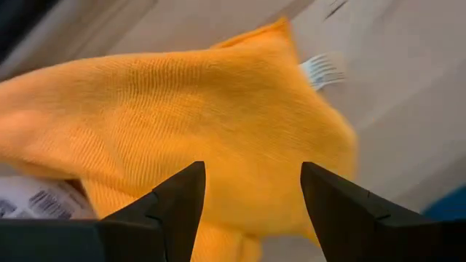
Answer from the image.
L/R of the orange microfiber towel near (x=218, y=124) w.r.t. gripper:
left
